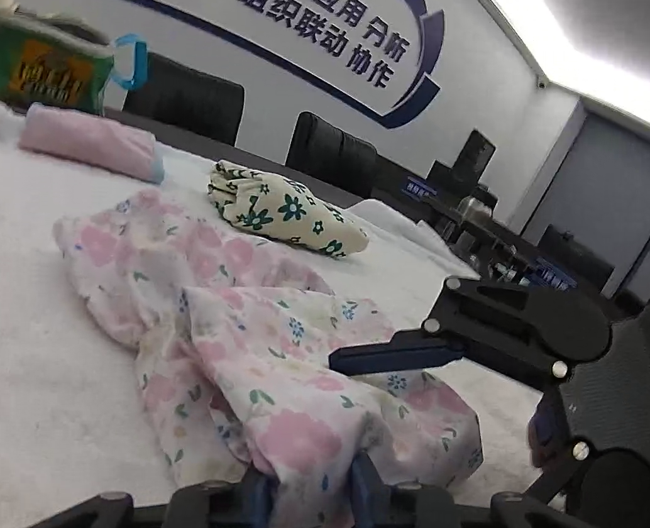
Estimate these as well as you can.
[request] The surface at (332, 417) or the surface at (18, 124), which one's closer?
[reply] The surface at (332, 417).
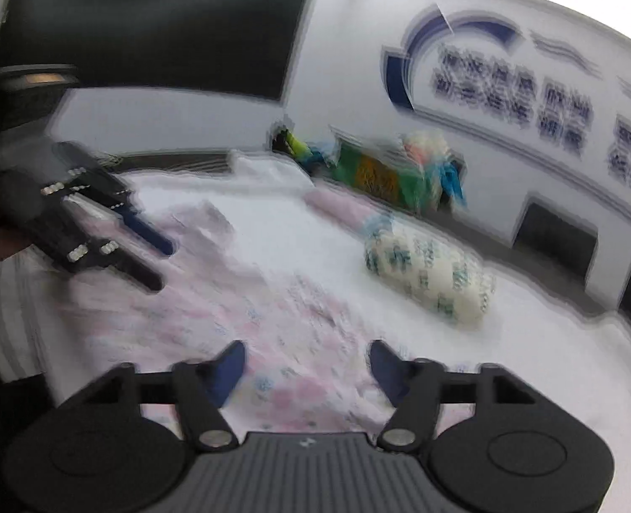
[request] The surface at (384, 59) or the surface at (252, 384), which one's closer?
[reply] The surface at (252, 384).
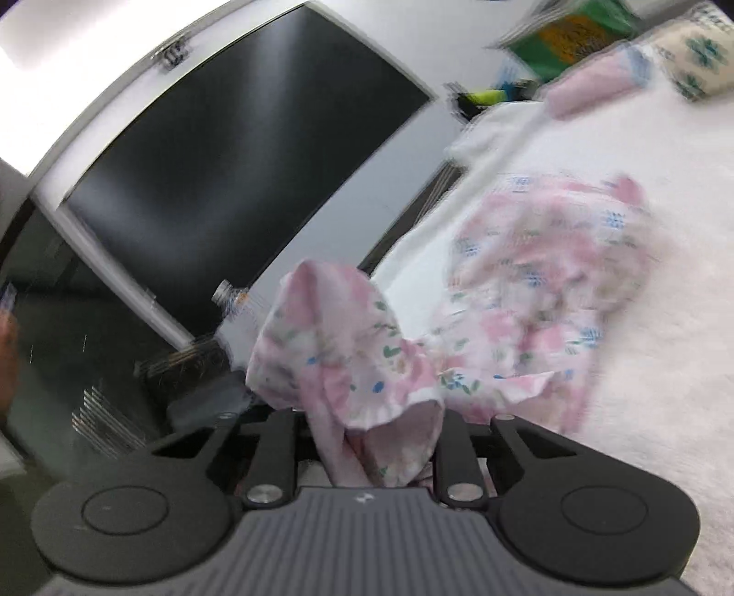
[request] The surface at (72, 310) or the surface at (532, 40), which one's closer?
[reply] The surface at (532, 40).
